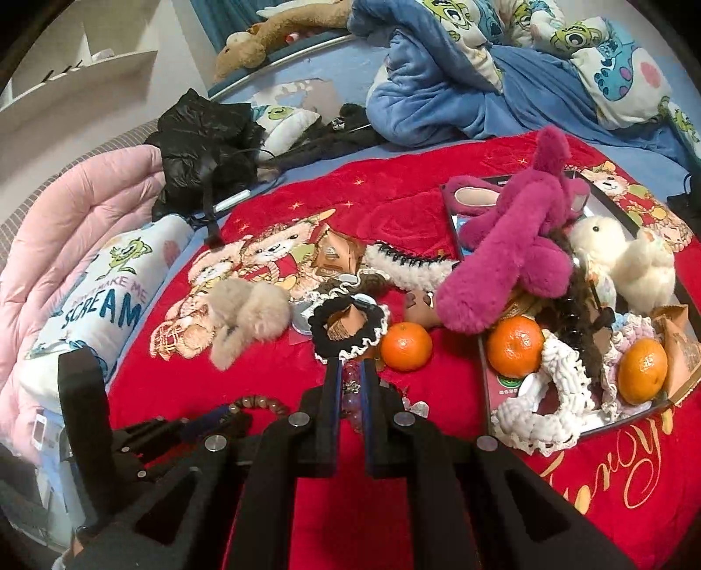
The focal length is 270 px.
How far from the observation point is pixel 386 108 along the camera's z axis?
0.604 metres

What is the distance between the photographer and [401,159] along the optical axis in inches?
20.92

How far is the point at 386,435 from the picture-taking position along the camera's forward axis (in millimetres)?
70

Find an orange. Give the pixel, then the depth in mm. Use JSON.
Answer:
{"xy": [406, 347], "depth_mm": 185}

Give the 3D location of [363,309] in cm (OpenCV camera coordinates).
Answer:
(1.2, 1.0, 21.6)

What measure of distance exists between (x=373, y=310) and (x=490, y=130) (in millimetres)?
644

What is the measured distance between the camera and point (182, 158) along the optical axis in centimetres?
69.7

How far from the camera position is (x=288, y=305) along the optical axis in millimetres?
261

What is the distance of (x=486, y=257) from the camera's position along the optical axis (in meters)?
0.139

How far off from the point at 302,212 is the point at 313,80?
35.95 inches

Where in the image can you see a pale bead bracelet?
[353, 395]

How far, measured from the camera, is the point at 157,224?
590 mm

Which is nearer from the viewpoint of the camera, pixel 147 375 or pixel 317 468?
pixel 317 468

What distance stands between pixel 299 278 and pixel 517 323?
25.6 centimetres

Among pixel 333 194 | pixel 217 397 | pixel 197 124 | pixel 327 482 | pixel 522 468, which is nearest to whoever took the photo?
pixel 522 468

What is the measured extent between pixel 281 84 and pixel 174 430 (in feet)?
4.414

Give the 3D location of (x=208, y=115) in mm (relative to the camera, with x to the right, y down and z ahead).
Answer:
(-596, -770, 836)

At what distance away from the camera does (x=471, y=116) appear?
1.809 feet

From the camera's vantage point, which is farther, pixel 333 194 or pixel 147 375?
pixel 333 194
